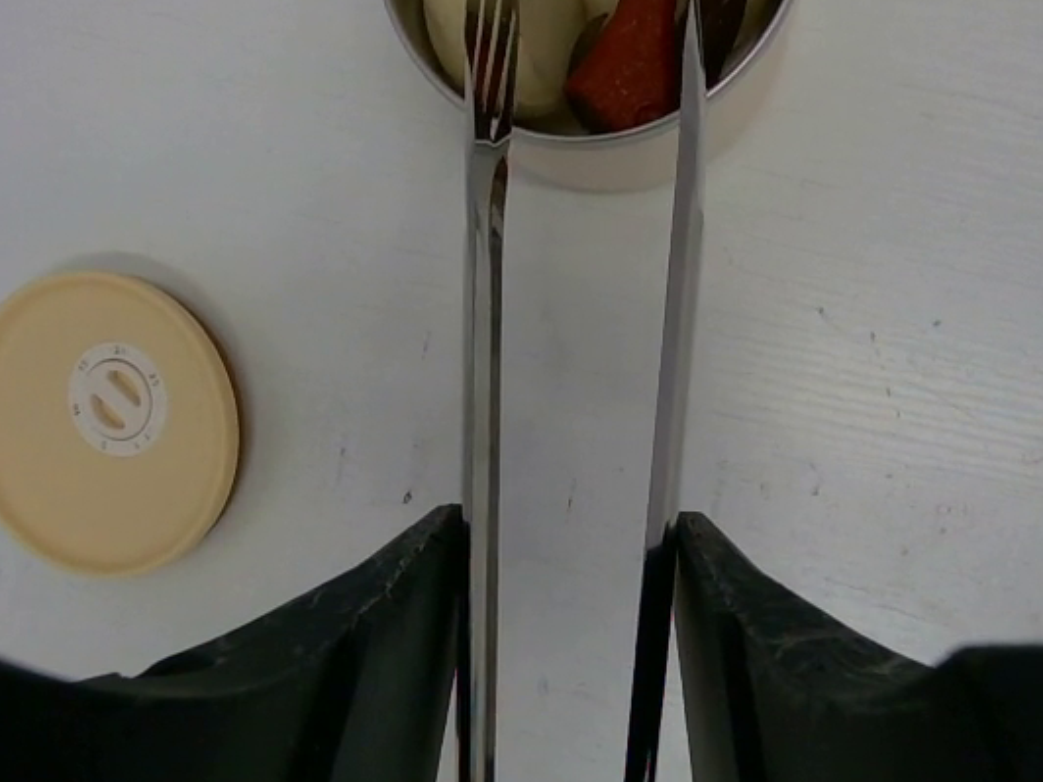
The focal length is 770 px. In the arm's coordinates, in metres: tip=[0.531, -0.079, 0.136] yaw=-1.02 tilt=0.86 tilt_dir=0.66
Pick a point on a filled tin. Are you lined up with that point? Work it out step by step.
Filled tin: pixel (593, 159)
Spot straight below the gripper: (626, 477)
Gap right in the image ≈ -0.006 m
Gap up in the image ≈ 0.095 m
Image right, in the arm's axes = (cos(yaw), sin(yaw)) = (cos(-1.02), sin(-1.02)) = (0.523, -0.852)
Image up, in the arm's axes = (-sin(yaw), cos(yaw)) = (0.852, 0.523)
Move = gap right × image right + gap up × image up = -0.006 × (0.523, -0.852) + 0.095 × (0.852, 0.523) = (0.078, 0.055) m
New position = tip + move = (0.531, -0.079) + (0.078, 0.055) = (0.609, -0.024) m
Length of the move = √(0.078² + 0.055²) = 0.095 m
Lined up (within 0.02 m)? 0.095 ≥ 0.02, so no
